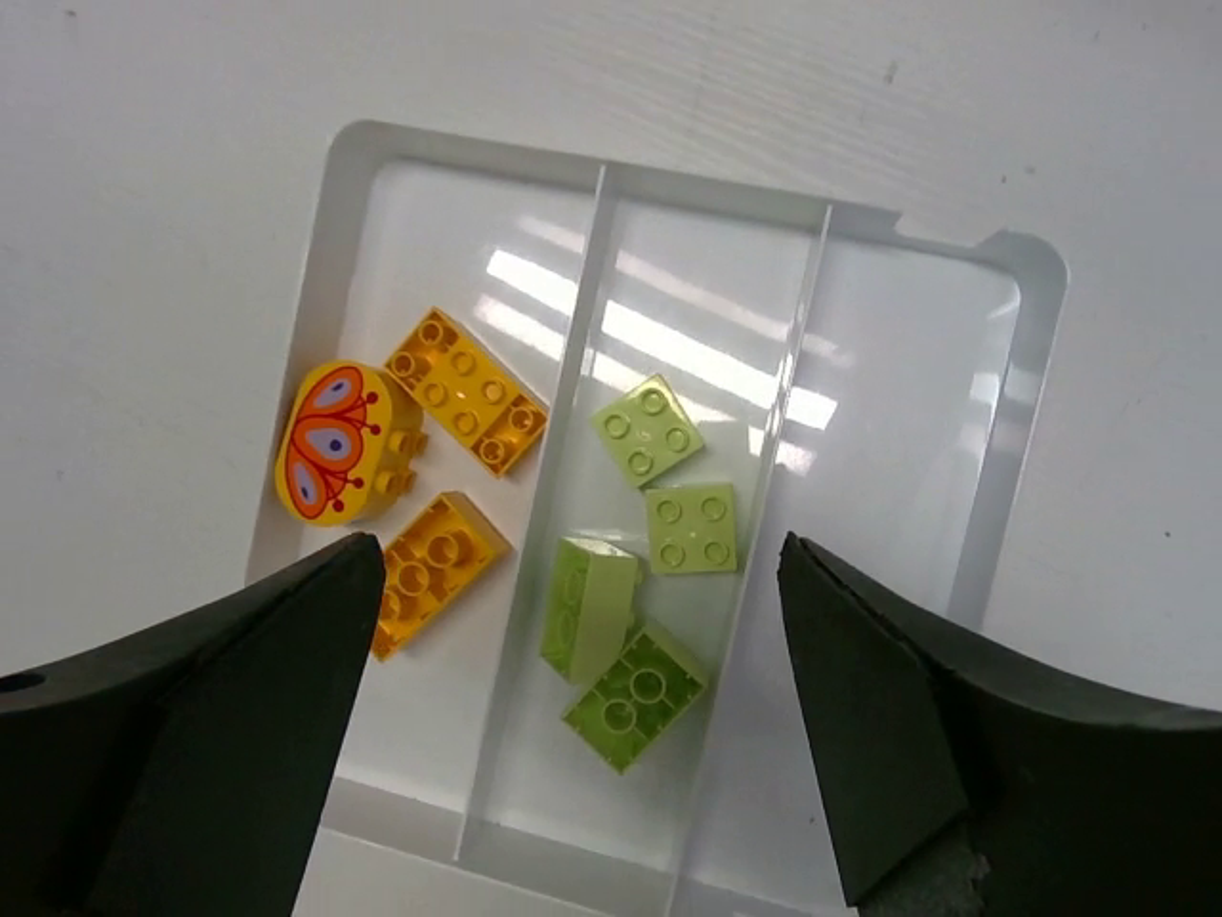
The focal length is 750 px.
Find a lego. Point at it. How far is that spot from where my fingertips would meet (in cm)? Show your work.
Where the fingertips would meet: at (579, 553), depth: about 14.9 cm
Lego: at (646, 430), depth: about 27.4 cm
Forward = object depth - fingertip depth = 27.4 - 14.9 = 12.5 cm
Right of the fingertips: about 1.9 cm
Down from the fingertips: about -3.1 cm
Straight-line distance = sqrt(forward^2 + right^2 + down^2) = sqrt(12.5^2 + 1.9^2 + (-3.1)^2) = 13.0 cm
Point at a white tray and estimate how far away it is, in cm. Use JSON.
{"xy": [854, 363], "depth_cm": 28.2}
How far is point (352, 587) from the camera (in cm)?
13.5
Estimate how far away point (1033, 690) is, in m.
0.08
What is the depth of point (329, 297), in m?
0.29
